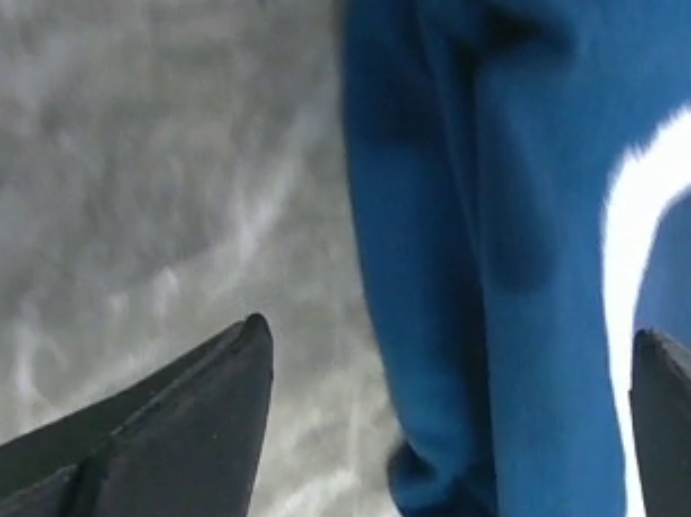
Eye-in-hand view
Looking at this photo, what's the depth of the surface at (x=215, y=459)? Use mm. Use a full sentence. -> Relative to the camera, the surface at (x=215, y=459) sits at a depth of 125 millimetres.
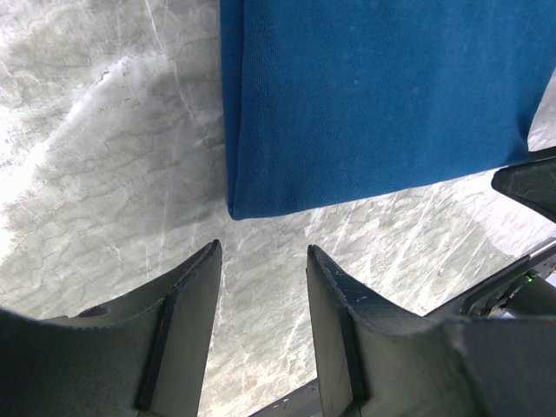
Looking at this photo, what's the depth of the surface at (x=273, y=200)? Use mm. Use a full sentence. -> Relative to the camera, the surface at (x=273, y=200) sits at a depth of 156 millimetres.
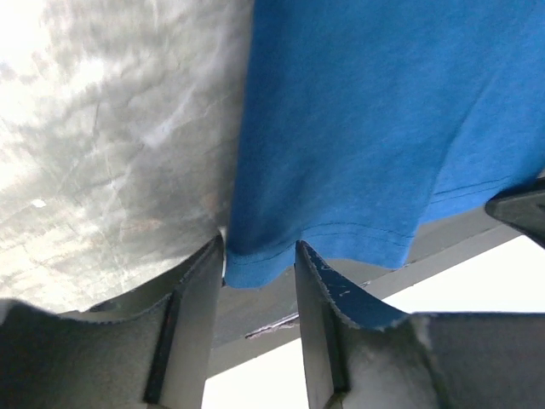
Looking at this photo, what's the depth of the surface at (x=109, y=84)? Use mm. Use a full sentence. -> Relative to the camera, the surface at (x=109, y=84) sits at a depth of 84 millimetres.
